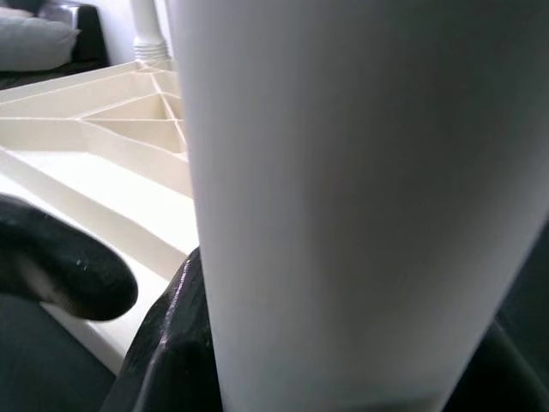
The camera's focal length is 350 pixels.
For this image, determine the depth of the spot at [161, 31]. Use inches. Approx. 18.0 inches.
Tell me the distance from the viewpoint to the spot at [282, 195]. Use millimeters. Approx. 48 millimeters.
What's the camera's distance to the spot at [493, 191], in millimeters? Approx. 46 millimeters.
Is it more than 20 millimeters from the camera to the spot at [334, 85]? Yes.
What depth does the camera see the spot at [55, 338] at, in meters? Approx. 0.169 meters.
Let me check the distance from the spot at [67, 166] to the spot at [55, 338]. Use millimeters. Approx. 192 millimeters.
